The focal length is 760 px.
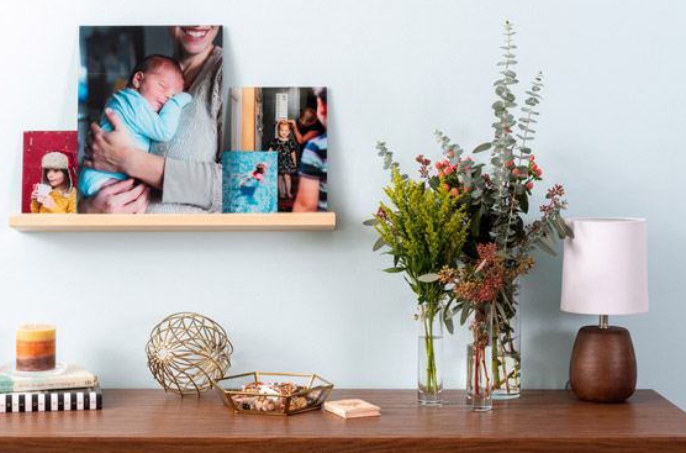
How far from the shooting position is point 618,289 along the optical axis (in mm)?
1789

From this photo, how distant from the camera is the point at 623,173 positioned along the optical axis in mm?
2053

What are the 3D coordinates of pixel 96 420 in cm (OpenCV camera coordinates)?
(-55, 43, 169)

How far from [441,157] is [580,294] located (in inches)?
20.1

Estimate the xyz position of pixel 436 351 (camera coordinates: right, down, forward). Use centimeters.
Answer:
(23, 30, 183)

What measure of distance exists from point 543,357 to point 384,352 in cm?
43

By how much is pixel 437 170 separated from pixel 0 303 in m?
1.22

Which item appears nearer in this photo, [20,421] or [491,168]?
[20,421]

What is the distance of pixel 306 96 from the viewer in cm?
201

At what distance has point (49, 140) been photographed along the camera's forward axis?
6.57 ft

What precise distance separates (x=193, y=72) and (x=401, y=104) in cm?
56

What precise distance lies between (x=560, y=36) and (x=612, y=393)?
94 centimetres

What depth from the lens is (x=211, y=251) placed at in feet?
6.69

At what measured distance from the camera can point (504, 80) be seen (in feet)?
6.13

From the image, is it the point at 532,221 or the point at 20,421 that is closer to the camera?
the point at 20,421

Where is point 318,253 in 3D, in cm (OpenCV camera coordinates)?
(-6, 7, 205)

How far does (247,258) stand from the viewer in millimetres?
2040

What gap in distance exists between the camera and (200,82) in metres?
2.00

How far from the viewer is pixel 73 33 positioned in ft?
6.65

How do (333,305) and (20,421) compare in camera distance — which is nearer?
(20,421)

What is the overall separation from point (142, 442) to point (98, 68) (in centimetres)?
99
